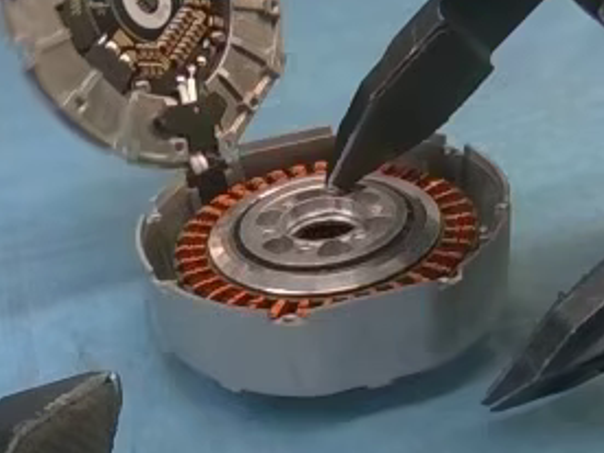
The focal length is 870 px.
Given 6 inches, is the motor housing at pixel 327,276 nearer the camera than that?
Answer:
nope
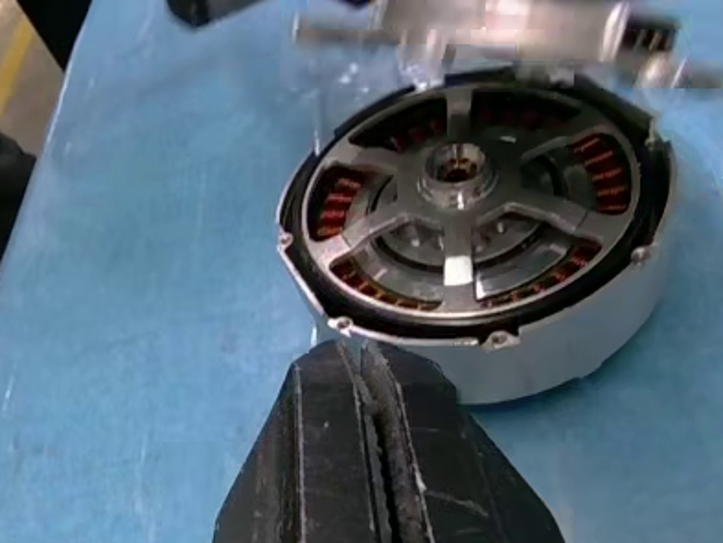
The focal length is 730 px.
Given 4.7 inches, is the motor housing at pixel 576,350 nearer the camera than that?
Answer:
nope
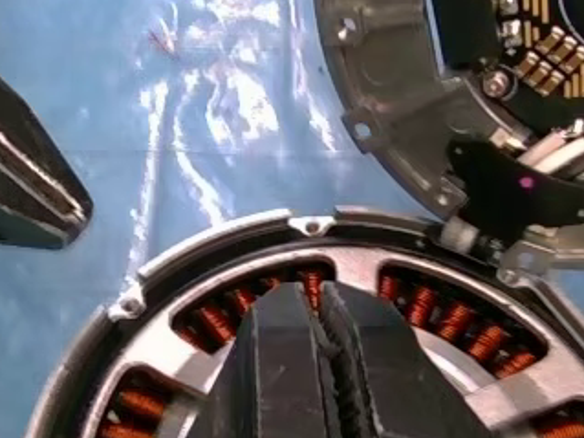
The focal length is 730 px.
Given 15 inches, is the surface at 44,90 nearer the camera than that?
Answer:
yep
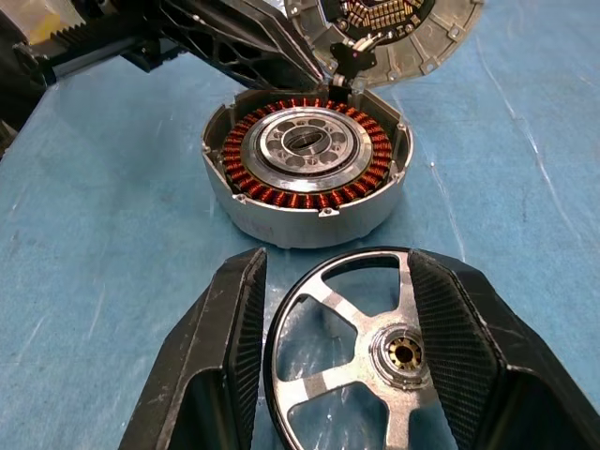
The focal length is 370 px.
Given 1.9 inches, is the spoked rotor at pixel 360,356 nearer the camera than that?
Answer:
nope
